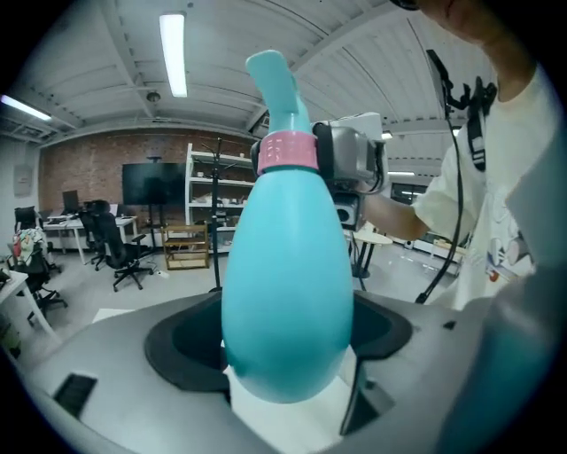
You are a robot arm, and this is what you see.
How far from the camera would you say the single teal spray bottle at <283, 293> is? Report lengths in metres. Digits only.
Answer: 0.04
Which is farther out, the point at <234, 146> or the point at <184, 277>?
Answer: point at <234, 146>
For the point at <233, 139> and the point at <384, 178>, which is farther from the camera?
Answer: point at <233, 139>
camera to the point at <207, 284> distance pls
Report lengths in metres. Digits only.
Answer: 1.61
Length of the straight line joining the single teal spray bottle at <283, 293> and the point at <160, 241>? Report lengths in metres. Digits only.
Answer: 3.36
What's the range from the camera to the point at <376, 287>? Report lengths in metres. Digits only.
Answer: 1.87
